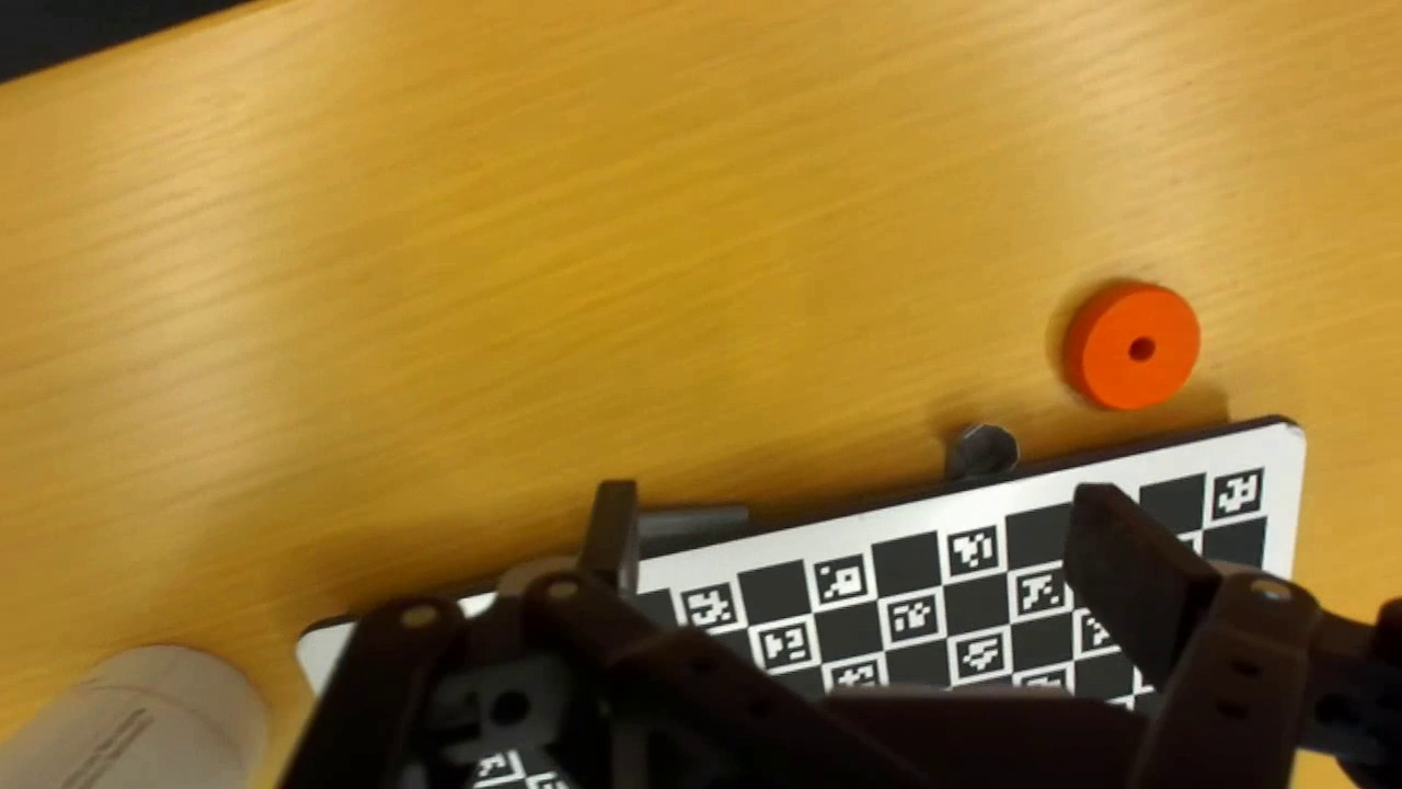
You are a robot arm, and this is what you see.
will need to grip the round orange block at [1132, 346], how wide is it approximately 3.8 cm
